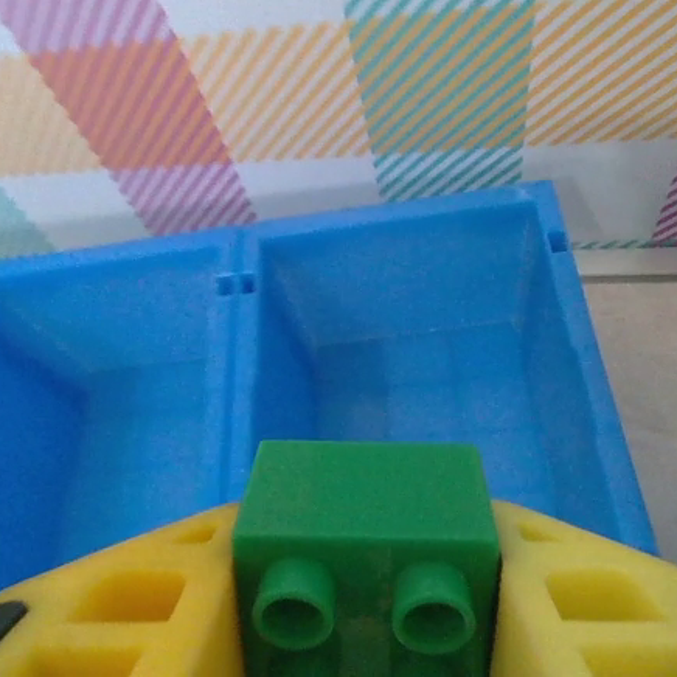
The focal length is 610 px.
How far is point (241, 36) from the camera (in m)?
0.304
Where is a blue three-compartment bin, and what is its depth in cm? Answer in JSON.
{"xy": [393, 227], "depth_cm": 29.6}
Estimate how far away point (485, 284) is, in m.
0.335
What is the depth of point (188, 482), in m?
0.355
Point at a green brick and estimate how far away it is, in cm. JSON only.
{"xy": [362, 494], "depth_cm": 7.7}
